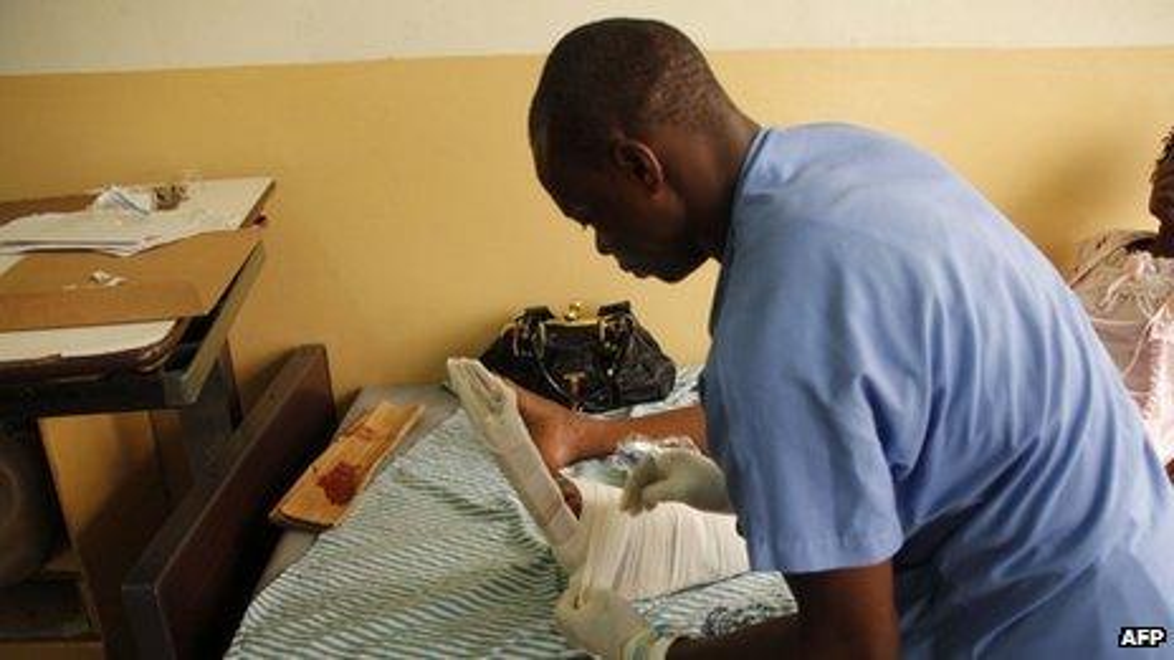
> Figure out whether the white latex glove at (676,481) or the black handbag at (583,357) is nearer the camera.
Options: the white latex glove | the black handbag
the white latex glove
